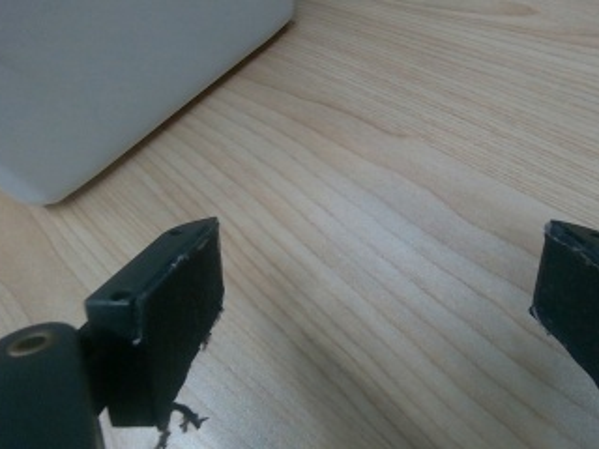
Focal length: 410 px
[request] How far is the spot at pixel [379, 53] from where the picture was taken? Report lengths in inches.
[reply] 7 in
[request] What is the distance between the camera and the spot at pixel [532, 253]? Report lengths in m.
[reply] 0.12 m
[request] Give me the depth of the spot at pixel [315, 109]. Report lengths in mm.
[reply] 174 mm
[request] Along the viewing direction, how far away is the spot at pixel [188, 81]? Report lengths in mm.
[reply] 182 mm
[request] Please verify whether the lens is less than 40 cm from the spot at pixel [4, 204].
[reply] yes
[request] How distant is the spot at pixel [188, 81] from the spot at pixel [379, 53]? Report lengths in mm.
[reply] 87 mm
